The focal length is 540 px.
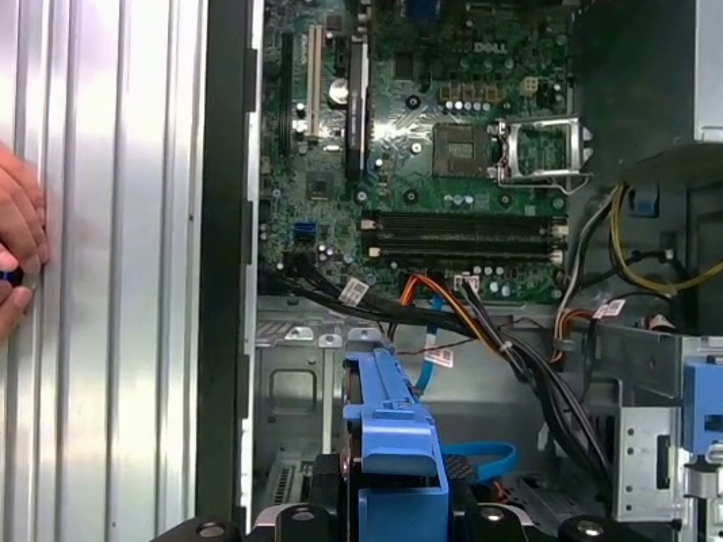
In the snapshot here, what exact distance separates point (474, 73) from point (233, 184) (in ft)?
0.828

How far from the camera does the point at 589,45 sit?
415 millimetres

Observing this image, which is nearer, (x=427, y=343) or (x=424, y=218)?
(x=427, y=343)

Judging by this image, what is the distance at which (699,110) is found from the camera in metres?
0.292

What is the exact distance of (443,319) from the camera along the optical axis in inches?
14.62

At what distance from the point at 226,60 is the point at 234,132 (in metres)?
0.035

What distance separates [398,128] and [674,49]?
0.624 ft

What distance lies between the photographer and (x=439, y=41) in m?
0.427

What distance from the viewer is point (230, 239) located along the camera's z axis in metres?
0.261

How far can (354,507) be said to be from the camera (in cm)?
13.1

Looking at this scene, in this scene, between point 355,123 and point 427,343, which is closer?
point 355,123

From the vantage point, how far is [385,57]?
0.424m

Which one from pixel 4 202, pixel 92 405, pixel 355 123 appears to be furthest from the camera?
pixel 92 405

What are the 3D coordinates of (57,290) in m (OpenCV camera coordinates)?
(-0.245, 0.016, 0.426)

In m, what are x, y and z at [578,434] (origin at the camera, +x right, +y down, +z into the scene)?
(0.148, 0.111, 0.366)

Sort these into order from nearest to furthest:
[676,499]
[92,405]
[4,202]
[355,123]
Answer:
[676,499] → [355,123] → [4,202] → [92,405]

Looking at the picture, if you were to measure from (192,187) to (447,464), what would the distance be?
13.63 inches

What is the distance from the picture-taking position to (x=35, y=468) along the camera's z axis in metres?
0.424

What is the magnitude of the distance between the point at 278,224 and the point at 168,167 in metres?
0.105

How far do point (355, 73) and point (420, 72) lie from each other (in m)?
0.093

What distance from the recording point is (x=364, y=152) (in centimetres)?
36.5

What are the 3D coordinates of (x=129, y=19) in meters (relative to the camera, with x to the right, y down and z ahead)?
(-0.189, -0.205, 0.432)

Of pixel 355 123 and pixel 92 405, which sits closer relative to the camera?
pixel 355 123
